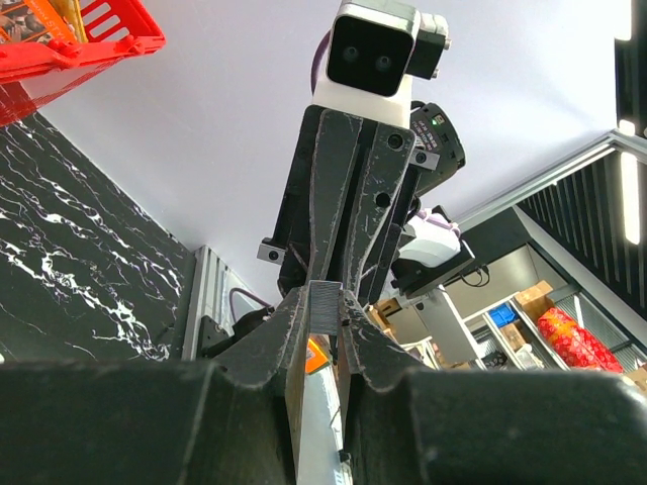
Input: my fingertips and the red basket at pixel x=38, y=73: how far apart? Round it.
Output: 10 in
